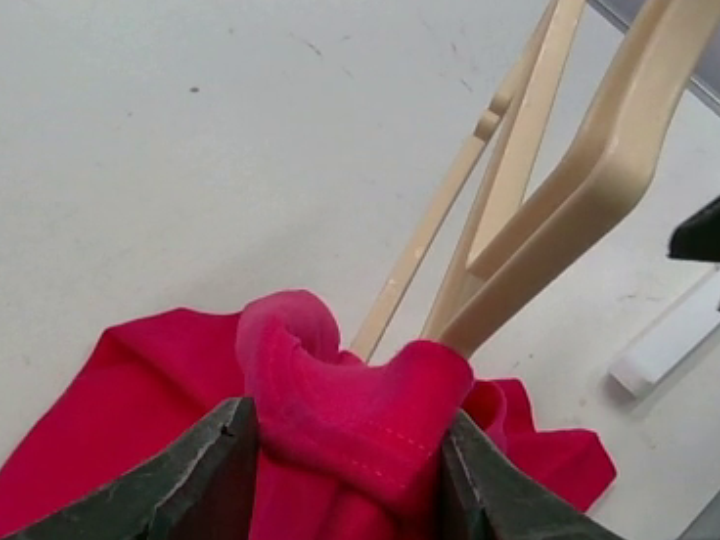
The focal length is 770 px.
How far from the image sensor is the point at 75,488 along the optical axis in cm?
41.0

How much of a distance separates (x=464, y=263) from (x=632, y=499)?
424 mm

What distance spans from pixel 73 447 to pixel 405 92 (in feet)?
1.30

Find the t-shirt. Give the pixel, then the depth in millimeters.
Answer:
[132, 425], 437 millimeters

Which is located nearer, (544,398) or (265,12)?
(544,398)

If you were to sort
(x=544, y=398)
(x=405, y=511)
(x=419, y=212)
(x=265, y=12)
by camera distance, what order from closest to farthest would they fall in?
1. (x=405, y=511)
2. (x=544, y=398)
3. (x=419, y=212)
4. (x=265, y=12)

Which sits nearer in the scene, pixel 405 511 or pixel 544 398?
pixel 405 511

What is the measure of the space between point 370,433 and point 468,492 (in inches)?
1.19

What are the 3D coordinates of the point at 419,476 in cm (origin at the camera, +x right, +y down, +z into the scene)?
(1.0, 3.3, 12.1)

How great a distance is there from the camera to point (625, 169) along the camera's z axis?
9.5 centimetres

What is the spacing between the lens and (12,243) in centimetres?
51.9

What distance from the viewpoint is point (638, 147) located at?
0.10 m

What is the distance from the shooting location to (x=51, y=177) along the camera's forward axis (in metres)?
0.55

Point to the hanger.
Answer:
(621, 151)

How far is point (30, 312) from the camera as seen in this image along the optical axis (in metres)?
0.50

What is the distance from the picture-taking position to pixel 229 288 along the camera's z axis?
1.742 ft

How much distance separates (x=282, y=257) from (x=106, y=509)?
1.524 feet

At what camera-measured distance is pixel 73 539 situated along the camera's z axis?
8.0 centimetres

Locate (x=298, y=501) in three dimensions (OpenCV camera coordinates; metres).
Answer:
(-0.011, 0.040, 0.131)
